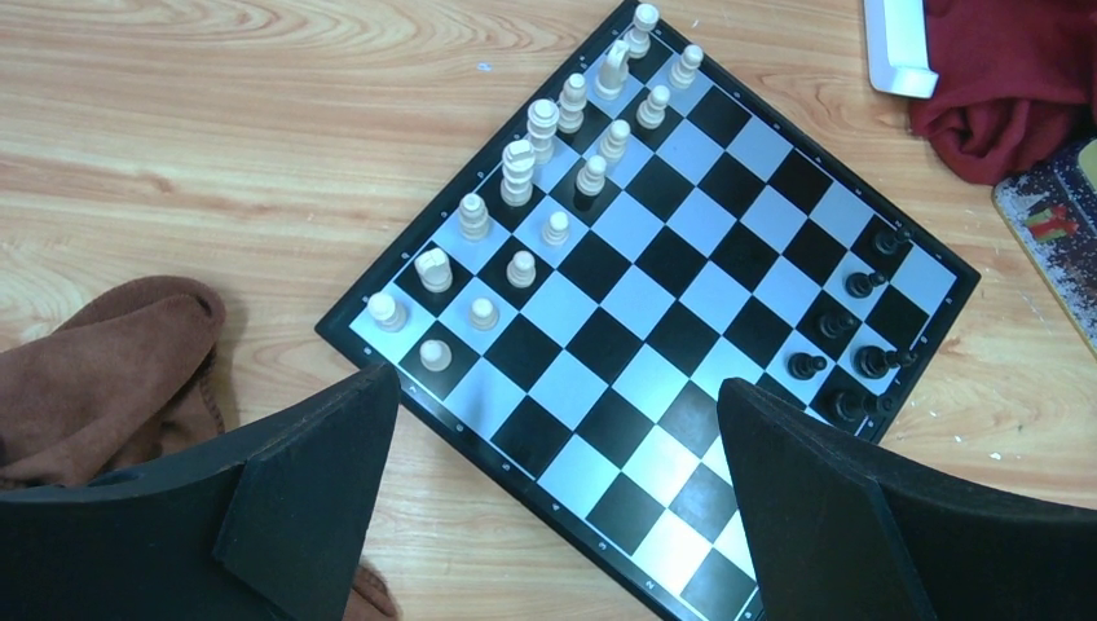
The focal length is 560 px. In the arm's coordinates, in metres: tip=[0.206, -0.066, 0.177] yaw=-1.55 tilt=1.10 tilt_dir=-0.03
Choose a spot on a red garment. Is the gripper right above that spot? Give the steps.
Red garment: pixel (1010, 104)
Going straight down, the gripper lands at: (526, 413)
Offset right in the image ≈ 0.284 m
Offset up in the image ≈ 0.189 m
Image right, in the arm's axes = (cos(yaw), sin(yaw)) = (cos(-1.55), sin(-1.55)) = (0.021, -1.000)
Image up, in the arm's axes = (-sin(yaw), cos(yaw)) = (1.000, 0.021)
Move = offset right × image right + offset up × image up = 0.284 × (0.021, -1.000) + 0.189 × (1.000, 0.021) = (0.195, -0.280) m
Target = tip + move = (0.206, -0.066) + (0.195, -0.280) = (0.401, -0.346) m
Length of the move = √(0.195² + (-0.280)²) = 0.341 m
Lined up (within 0.02 m)? 0.341 ≥ 0.02, so no
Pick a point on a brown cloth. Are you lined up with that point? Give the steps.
Brown cloth: pixel (108, 406)
Going straight down, the gripper lands at: (526, 413)
Offset right in the image ≈ -0.199 m
Offset up in the image ≈ -0.004 m
Image right, in the arm's axes = (cos(yaw), sin(yaw)) = (cos(-1.55), sin(-1.55)) = (0.021, -1.000)
Image up, in the arm's axes = (-sin(yaw), cos(yaw)) = (1.000, 0.021)
Move = offset right × image right + offset up × image up = -0.199 × (0.021, -1.000) + (-0.004) × (1.000, 0.021) = (-0.008, 0.199) m
Target = tip + move = (0.206, -0.066) + (-0.008, 0.199) = (0.198, 0.133) m
Length of the move = √((-0.008)² + 0.199²) = 0.199 m
Lined up (within 0.02 m)? 0.199 ≥ 0.02, so no
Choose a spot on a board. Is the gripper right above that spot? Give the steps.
Board: pixel (687, 287)
Going straight down, the gripper lands at: (526, 413)
Offset right in the image ≈ 0.090 m
Offset up in the image ≈ 0.073 m
Image right, in the arm's axes = (cos(yaw), sin(yaw)) = (cos(-1.55), sin(-1.55)) = (0.021, -1.000)
Image up, in the arm's axes = (-sin(yaw), cos(yaw)) = (1.000, 0.021)
Move = offset right × image right + offset up × image up = 0.090 × (0.021, -1.000) + 0.073 × (1.000, 0.021) = (0.075, -0.088) m
Target = tip + move = (0.206, -0.066) + (0.075, -0.088) = (0.281, -0.154) m
Length of the move = √(0.075² + (-0.088)²) = 0.116 m
Lined up (within 0.02 m)? 0.116 ≥ 0.02, so no
